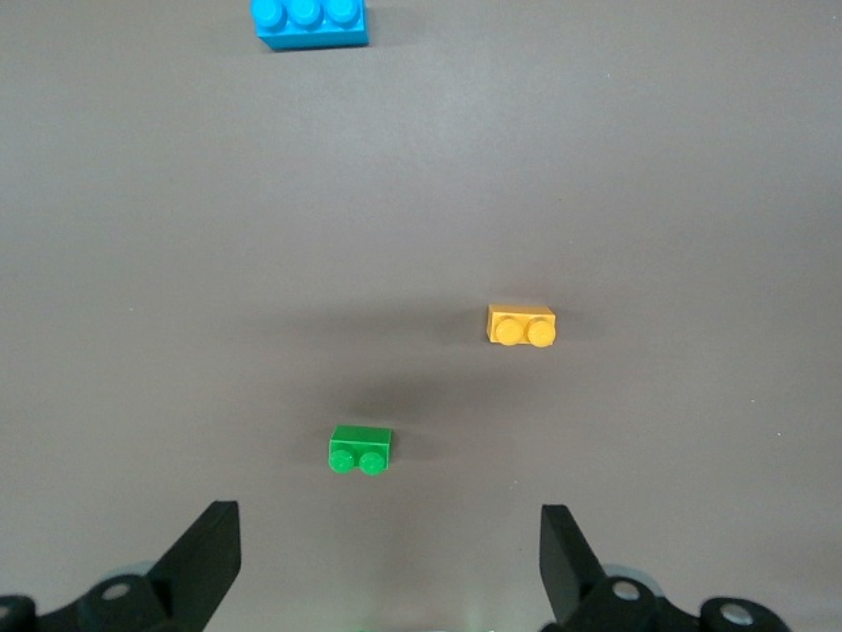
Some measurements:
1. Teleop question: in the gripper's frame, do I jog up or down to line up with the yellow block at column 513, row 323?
Up.
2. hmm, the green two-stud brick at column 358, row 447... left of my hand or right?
Left.
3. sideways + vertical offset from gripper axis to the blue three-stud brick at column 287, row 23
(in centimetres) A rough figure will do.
Left: 11cm; up: 29cm.
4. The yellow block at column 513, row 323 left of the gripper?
No.
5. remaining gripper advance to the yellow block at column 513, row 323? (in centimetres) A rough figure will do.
About 33cm.
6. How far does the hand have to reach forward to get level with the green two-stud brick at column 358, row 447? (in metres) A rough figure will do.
About 0.36m.
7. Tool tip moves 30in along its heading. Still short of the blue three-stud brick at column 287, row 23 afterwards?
No.
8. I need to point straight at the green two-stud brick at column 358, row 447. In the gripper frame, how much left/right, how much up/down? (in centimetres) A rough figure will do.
Left: 6cm; down: 10cm.
